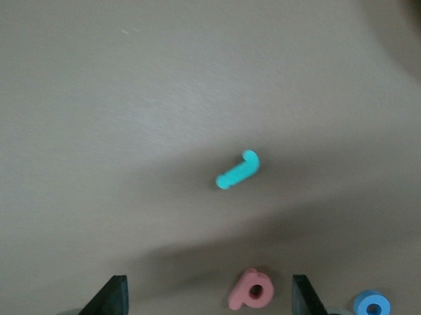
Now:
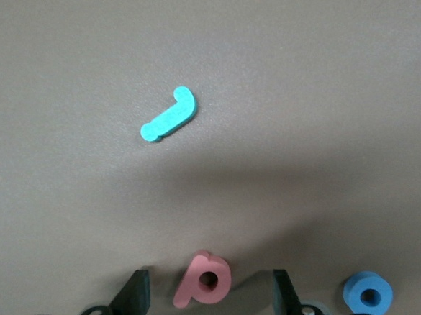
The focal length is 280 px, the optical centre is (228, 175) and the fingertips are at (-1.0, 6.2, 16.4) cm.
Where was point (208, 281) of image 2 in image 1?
[255, 291]
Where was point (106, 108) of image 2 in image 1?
[191, 162]
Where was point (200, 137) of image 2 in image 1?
[260, 186]
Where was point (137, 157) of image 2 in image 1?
[210, 198]
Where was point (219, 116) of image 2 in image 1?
[277, 172]
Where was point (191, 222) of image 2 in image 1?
[246, 247]
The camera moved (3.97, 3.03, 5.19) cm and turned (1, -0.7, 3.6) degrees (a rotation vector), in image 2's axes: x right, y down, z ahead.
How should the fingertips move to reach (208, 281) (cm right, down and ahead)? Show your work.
In image 1: (255, 291)
Lens distortion: small
With the camera's turn undone = (255, 291) rotated by (-1, 0.7, -3.6) degrees = (266, 295)
Disparity in x = 266 - 208 = 58 px
Pixels from centre = 266 - 228 = 38 px
Depth = (focal length * move right - pixels from centre * move ahead) / disparity = (280 * 3.97 - 38 * 5.19) / 58 = (1111.6 - 197.22) / 58 = 914.38 / 58 = 15.8 cm
Right of the camera = (x - centre x) * depth / focal length = (208 - 228) * 15.8 / 280 = -1.1 cm
Down from the camera = (y - centre y) * depth / focal length = (281 - 175) * 15.8 / 280 = 6.0 cm
Offset = (right, down, depth) - fingertips = (-1.1, 6.0, 15.8) - (-1.0, 6.2, 16.4) = (-0.1, -0.2, -0.6) cm
Between the fingers? yes
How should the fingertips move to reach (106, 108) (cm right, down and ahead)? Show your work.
In image 1: (191, 162)
Lens distortion: small
With the camera's turn undone = (191, 162) rotated by (-1, 0.7, -3.6) degrees = (194, 169)
Disparity in x = 194 - 106 = 88 px
Pixels from centre = 194 - 228 = -34 px
Depth = (focal length * move right - pixels from centre * move ahead) / disparity = (280 * 3.97 - (-34) * 5.19) / 88 = (1111.6 - (-176.46)) / 88 = 1288.06 / 88 = 14.6 cm
Right of the camera = (x - centre x) * depth / focal length = (106 - 228) * 14.6 / 280 = -6.4 cm
Down from the camera = (y - centre y) * depth / focal length = (108 - 175) * 14.6 / 280 = -3.5 cm
Offset = (right, down, depth) - fingertips = (-6.4, -3.5, 14.6) - (-1.0, 6.2, 16.4) = (-5.4, -9.7, -1.8) cm
Between the fingers? no
